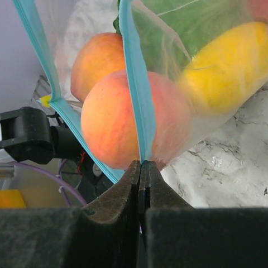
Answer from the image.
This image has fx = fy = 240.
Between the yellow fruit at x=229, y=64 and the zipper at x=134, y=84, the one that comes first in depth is the zipper.
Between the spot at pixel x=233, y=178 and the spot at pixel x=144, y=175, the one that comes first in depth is the spot at pixel x=144, y=175.
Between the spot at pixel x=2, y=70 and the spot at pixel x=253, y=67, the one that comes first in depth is the spot at pixel x=253, y=67.
